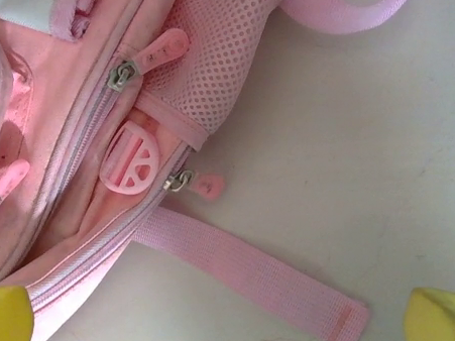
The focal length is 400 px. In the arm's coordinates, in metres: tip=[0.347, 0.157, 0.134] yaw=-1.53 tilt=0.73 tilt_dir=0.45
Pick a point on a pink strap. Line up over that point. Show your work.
Pink strap: at (303, 302)
Where the gripper would land: (294, 273)
Error right in the picture ~ 0.003 m
Error up in the picture ~ -0.014 m
Picture right, in the arm's axes = (cos(yaw), sin(yaw)) = (cos(-1.53), sin(-1.53)) = (0.041, -0.999)
Picture up, in the arm's axes = (-sin(yaw), cos(yaw)) = (0.999, 0.041)
Move = error right * picture right + error up * picture up = 0.003 * (0.041, -0.999) + (-0.014) * (0.999, 0.041) = (-0.014, -0.004) m
Goal = tip + move = (0.347, 0.157) + (-0.014, -0.004) = (0.333, 0.153) m
Distance to move = sqrt((-0.014)**2 + (-0.004)**2) = 0.015 m
Lined up to begin with (within 0.02 m)? 0.015 < 0.02, so yes
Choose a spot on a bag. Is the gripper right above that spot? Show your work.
Bag: at (70, 58)
Where the gripper would land: (294, 273)
Error right in the picture ~ -0.094 m
Error up in the picture ~ 0.102 m
Picture right, in the arm's axes = (cos(yaw), sin(yaw)) = (cos(-1.53), sin(-1.53)) = (0.041, -0.999)
Picture up, in the arm's axes = (-sin(yaw), cos(yaw)) = (0.999, 0.041)
Move = error right * picture right + error up * picture up = -0.094 * (0.041, -0.999) + 0.102 * (0.999, 0.041) = (0.098, 0.098) m
Goal = tip + move = (0.347, 0.157) + (0.098, 0.098) = (0.445, 0.255) m
Distance to move = sqrt(0.098**2 + 0.098**2) = 0.139 m
Lined up (within 0.02 m)? 0.139 >= 0.02, so no
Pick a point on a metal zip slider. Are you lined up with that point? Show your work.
Metal zip slider: at (171, 44)
Where the gripper would land: (294, 273)
Error right in the picture ~ -0.046 m
Error up in the picture ~ 0.106 m
Picture right, in the arm's axes = (cos(yaw), sin(yaw)) = (cos(-1.53), sin(-1.53)) = (0.041, -0.999)
Picture up, in the arm's axes = (-sin(yaw), cos(yaw)) = (0.999, 0.041)
Move = error right * picture right + error up * picture up = -0.046 * (0.041, -0.999) + 0.106 * (0.999, 0.041) = (0.104, 0.050) m
Goal = tip + move = (0.347, 0.157) + (0.104, 0.050) = (0.451, 0.207) m
Distance to move = sqrt(0.104**2 + 0.050**2) = 0.115 m
Lined up (within 0.02 m)? 0.115 >= 0.02, so no
